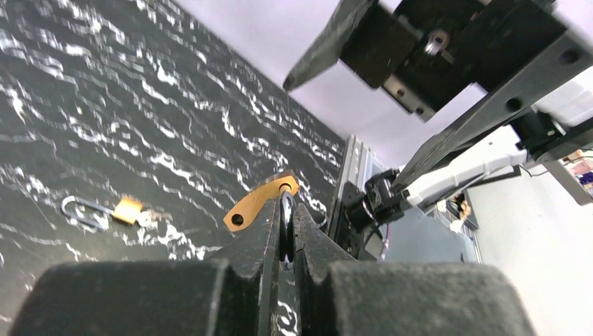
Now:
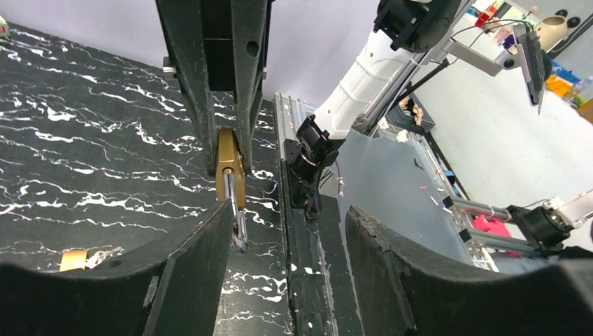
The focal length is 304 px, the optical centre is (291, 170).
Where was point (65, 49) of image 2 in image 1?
[192, 26]
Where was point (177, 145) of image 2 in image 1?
[251, 145]
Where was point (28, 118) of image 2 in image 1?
[142, 70]
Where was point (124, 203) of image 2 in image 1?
[189, 176]
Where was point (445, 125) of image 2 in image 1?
[489, 233]
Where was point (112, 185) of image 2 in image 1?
[184, 156]
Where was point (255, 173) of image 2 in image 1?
[311, 201]
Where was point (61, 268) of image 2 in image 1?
[116, 211]
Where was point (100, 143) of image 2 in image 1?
[188, 115]
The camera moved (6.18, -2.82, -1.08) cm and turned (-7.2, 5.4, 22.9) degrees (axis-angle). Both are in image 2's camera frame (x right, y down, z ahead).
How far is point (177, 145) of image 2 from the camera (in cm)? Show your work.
In image 1: (251, 145)
Lens distortion: small
With the camera's turn undone = (251, 145) rotated by (7.2, -5.4, -22.9) degrees = (207, 130)
Shift in x = 207 - 177 = 30 px
Pixels from centre = 207 - 291 = -84 px
Depth = (focal length * move right - pixels from centre * move ahead) / shift = (304 * 6.18 - (-84) * (-1.08)) / 30 = (1878.72 - 90.72) / 30 = 1788 / 30 = 59.6 cm
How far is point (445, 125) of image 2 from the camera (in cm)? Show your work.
In image 1: (489, 233)
Lens distortion: small
With the camera's turn undone = (489, 233) rotated by (7.2, -5.4, -22.9) degrees = (452, 121)
Shift in x = 452 - 445 = 7 px, too small to triangulate
Depth by eye ≈ 279.1 cm
